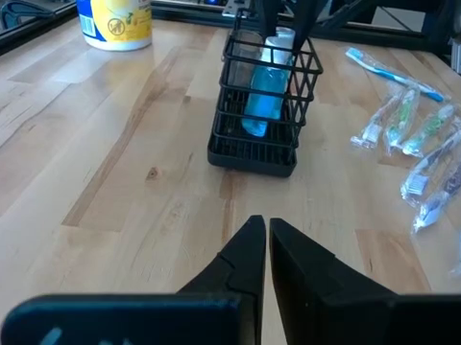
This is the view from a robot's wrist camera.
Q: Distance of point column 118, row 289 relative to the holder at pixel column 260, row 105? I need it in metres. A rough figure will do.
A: 0.19
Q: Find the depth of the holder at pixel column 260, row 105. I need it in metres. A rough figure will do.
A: 0.29
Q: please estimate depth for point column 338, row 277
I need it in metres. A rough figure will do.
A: 0.06
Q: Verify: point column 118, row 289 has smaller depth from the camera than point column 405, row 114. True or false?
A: true
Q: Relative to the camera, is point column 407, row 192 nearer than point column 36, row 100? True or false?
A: true
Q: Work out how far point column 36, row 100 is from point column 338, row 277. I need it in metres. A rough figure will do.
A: 0.40
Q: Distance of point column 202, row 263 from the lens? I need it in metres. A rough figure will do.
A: 0.21
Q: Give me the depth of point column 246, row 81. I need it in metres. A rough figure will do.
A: 0.28
